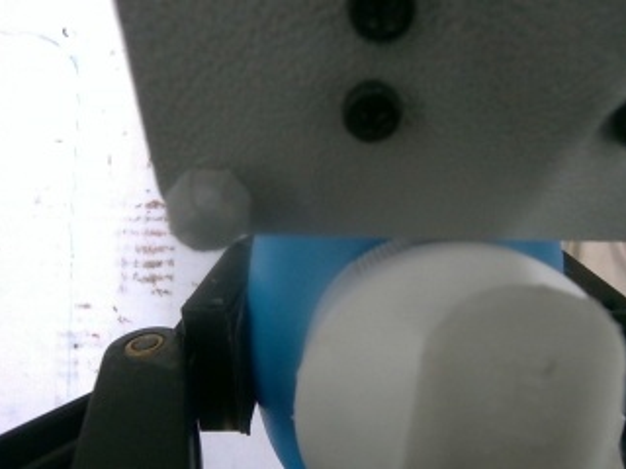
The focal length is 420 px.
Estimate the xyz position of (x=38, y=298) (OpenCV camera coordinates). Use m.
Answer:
(-0.208, 0.048, 0.337)

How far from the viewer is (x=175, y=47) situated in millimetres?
41

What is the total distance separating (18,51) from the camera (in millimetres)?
325

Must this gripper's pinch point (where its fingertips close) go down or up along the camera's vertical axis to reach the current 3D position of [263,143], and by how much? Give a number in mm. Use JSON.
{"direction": "up", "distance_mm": 16}

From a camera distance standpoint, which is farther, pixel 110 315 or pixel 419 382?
pixel 110 315

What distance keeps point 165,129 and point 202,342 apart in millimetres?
41

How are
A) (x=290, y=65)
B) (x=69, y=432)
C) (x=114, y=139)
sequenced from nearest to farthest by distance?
(x=290, y=65)
(x=69, y=432)
(x=114, y=139)

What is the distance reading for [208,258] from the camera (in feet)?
1.078

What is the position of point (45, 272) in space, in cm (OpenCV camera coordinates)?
(-20.1, 2.9, 33.6)

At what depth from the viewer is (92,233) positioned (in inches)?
13.10

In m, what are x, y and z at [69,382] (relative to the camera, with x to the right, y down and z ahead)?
(-0.187, 0.114, 0.340)

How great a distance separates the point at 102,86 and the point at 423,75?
1.120ft

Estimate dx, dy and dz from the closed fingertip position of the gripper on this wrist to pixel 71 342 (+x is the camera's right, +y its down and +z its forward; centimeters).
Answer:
(-20.4, 7.7, 22.7)

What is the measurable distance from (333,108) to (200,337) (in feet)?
0.156

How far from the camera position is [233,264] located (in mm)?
90

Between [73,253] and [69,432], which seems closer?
[69,432]

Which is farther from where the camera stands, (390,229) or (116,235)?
(116,235)

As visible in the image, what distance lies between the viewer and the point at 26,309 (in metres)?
0.338

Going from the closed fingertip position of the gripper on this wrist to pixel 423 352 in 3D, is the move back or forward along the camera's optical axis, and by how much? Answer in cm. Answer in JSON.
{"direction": "back", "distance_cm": 6.1}

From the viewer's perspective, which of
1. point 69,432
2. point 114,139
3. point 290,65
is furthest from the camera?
point 114,139

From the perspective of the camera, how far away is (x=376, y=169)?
0.156 ft

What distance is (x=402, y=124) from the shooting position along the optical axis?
0.147 feet

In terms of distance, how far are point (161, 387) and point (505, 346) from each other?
0.155ft

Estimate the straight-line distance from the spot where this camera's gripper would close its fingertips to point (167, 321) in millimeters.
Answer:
265

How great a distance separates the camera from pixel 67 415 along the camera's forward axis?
0.224 feet

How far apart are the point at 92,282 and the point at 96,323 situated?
3.2 cm

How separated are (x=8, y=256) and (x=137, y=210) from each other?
10.3cm
